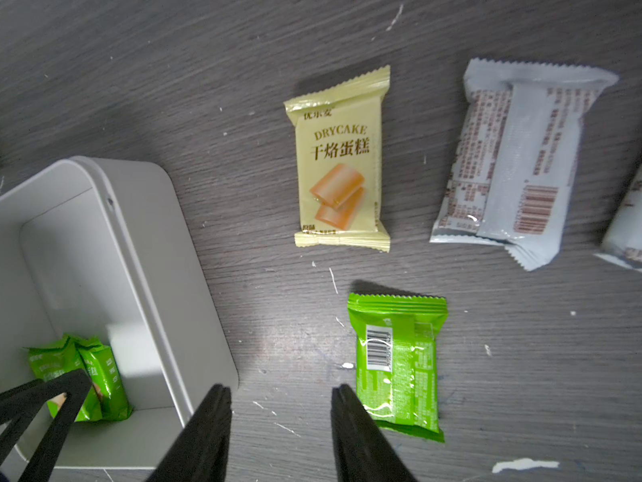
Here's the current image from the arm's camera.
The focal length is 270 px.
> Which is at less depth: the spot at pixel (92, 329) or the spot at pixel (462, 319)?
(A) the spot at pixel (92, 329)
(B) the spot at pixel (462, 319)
(B)
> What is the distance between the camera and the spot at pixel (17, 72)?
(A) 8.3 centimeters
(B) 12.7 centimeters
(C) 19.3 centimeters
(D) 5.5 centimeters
(C)
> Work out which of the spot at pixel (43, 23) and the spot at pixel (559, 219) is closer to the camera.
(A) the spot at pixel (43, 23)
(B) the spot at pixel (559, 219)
(B)
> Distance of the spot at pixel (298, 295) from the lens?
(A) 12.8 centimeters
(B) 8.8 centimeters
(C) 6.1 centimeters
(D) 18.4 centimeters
(D)
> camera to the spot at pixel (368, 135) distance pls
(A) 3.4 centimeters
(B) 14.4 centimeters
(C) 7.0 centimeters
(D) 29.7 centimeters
(B)
